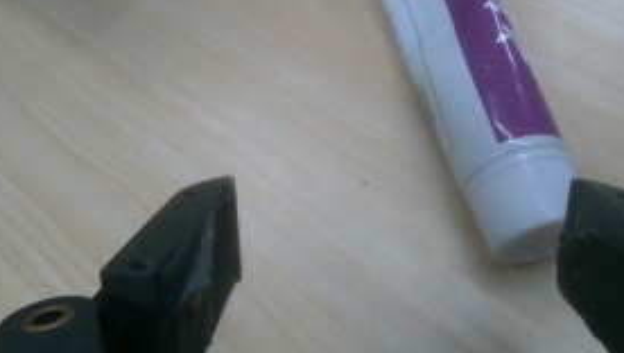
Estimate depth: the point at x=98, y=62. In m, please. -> About 0.200 m.
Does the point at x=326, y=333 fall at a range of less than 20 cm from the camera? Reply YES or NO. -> YES.
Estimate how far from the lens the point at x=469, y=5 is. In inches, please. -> Depth: 5.6 in.
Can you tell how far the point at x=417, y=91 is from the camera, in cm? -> About 16.8 cm.
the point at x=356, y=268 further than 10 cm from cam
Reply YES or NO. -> YES.
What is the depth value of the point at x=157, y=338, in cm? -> Somewhere near 6.7 cm.
